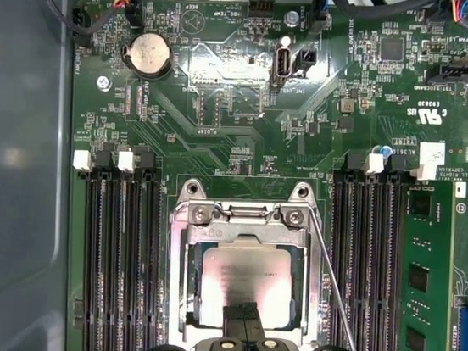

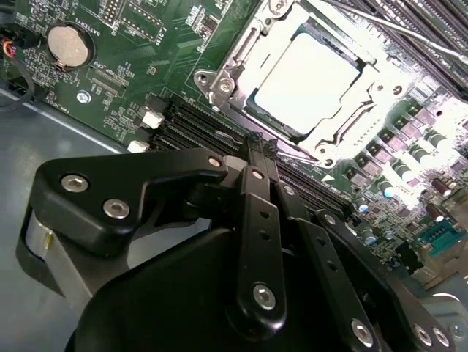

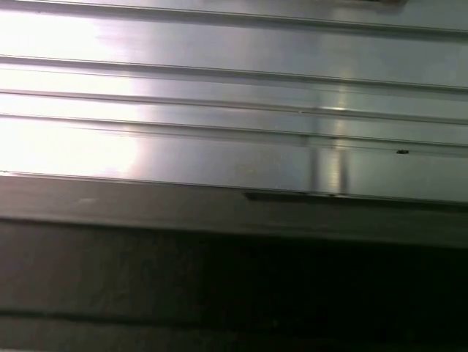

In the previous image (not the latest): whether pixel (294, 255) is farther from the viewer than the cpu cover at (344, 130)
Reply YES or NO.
NO
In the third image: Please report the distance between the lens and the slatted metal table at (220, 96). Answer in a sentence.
From where the picture was taken, the slatted metal table at (220, 96) is about 203 millimetres away.
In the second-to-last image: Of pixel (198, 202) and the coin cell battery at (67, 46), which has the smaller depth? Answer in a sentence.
Of pixel (198, 202) and the coin cell battery at (67, 46), the lower depth value goes to pixel (198, 202).
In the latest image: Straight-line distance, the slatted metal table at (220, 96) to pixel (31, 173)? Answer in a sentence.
The real-world distance between the slatted metal table at (220, 96) and pixel (31, 173) is approximately 144 millimetres.
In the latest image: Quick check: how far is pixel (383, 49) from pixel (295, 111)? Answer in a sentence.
Taking depth into account, pixel (383, 49) and pixel (295, 111) are 75 millimetres apart.
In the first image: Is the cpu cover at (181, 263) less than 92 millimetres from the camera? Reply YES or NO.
NO
